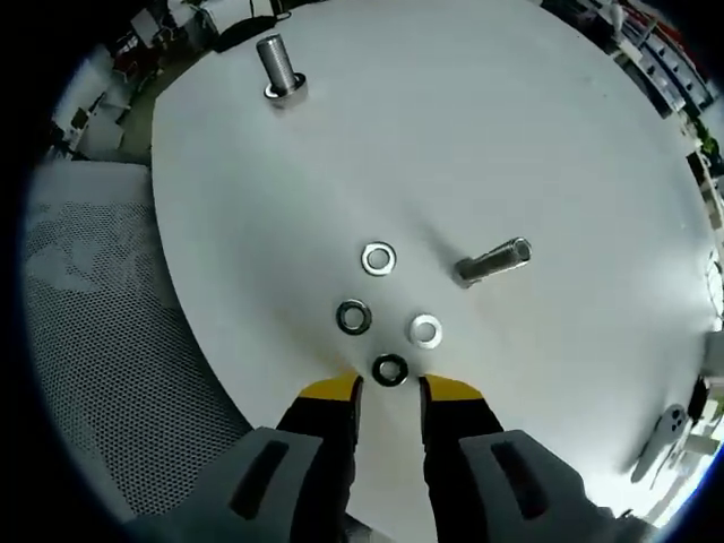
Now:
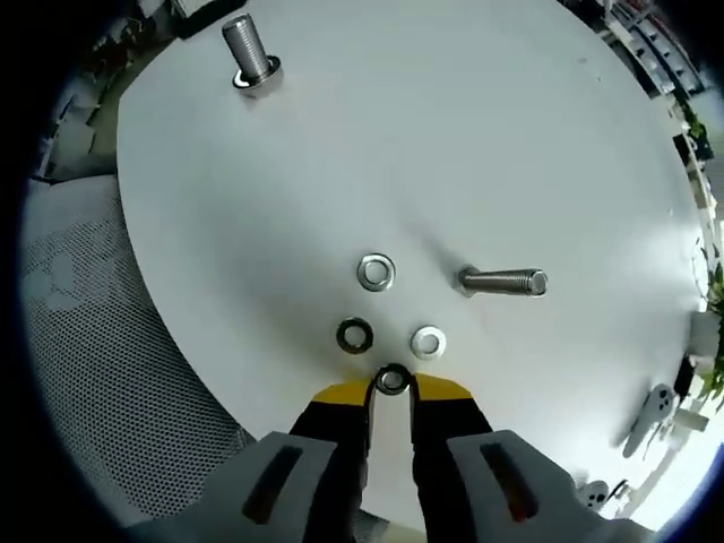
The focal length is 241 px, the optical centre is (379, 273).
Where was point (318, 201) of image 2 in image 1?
[330, 195]
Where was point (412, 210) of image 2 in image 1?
[414, 206]
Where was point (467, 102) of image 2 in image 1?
[470, 113]
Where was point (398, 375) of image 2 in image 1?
[395, 365]
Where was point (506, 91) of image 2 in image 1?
[508, 103]
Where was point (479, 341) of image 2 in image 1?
[477, 334]
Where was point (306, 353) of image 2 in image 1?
[305, 332]
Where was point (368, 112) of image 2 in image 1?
[379, 122]
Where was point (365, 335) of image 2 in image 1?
[364, 317]
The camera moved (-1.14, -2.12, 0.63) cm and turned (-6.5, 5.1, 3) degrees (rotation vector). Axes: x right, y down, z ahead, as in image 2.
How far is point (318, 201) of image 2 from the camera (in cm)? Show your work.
Same point in image 1: (330, 195)
Lens distortion: small
Without the rotation = (330, 195) rotated by (6.5, -5.1, -3) degrees = (299, 165)
Shift in y = 165 - 201 = -36 px
Pixels from centre = 165 - 273 = -108 px
Depth = (focal length * move down - pixels from centre * move ahead) / shift = (241 * (-2.12) - (-108) * 0.63) / (-36) = (-510.92 - (-68.04)) / (-36) = -442.88 / (-36) = 12.3 cm
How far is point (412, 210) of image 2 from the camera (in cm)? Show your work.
Same point in image 1: (414, 206)
Lens distortion: small
Without the rotation = (414, 206) rotated by (6.5, -5.1, -3) degrees = (389, 175)
Shift in y = 175 - 210 = -35 px
Pixels from centre = 175 - 273 = -98 px
Depth = (focal length * move down - pixels from centre * move ahead) / shift = (241 * (-2.12) - (-98) * 0.63) / (-35) = (-510.92 - (-61.74)) / (-35) = -449.18 / (-35) = 12.8 cm
